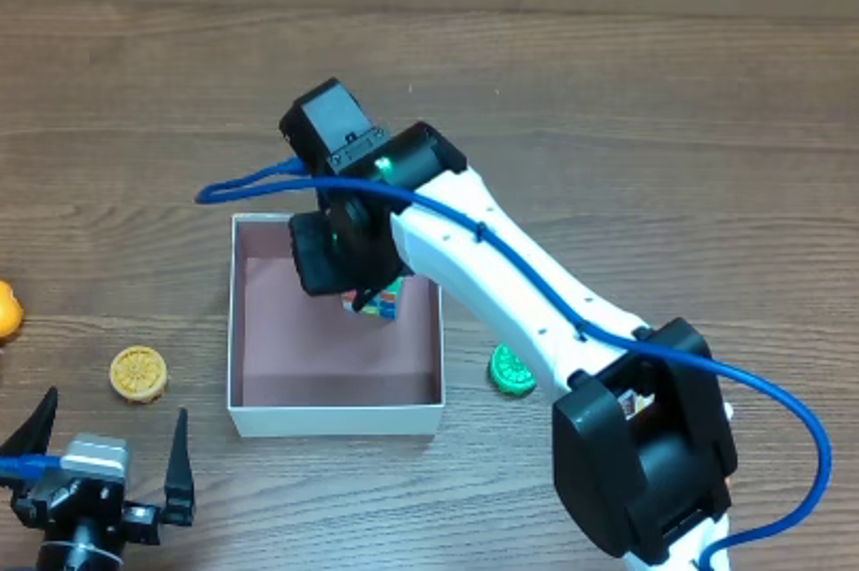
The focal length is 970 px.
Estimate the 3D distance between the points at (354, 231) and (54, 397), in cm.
28.0
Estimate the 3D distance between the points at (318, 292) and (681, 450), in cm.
34.9
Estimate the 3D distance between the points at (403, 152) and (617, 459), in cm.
25.0
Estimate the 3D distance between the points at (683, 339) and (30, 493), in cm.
45.1
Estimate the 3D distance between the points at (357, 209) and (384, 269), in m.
0.179
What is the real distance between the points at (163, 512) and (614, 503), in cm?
35.5
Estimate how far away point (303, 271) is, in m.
0.795
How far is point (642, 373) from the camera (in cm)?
56.0
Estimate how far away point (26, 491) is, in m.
0.681
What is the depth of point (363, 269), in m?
0.783
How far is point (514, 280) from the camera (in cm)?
57.1
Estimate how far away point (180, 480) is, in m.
0.705
